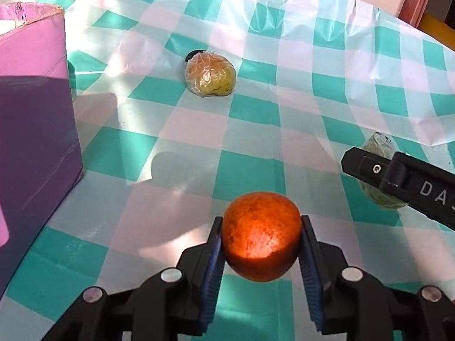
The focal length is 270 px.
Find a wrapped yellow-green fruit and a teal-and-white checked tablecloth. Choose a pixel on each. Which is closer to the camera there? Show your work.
Wrapped yellow-green fruit: pixel (211, 75), depth ≈ 28.4 cm
Teal-and-white checked tablecloth: pixel (308, 55), depth ≈ 42.0 cm
Comparison: 28.4 < 42.0
Closer to the camera: wrapped yellow-green fruit
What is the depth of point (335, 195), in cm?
22.6
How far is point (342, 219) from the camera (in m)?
0.205
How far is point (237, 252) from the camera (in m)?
0.097
